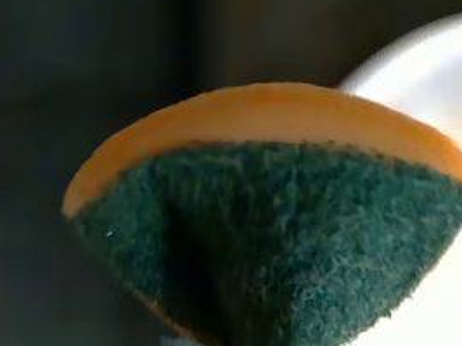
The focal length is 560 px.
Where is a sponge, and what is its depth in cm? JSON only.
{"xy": [270, 206], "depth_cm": 7.0}
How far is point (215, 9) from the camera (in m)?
0.18
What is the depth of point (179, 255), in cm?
7.6
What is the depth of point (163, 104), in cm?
17.9
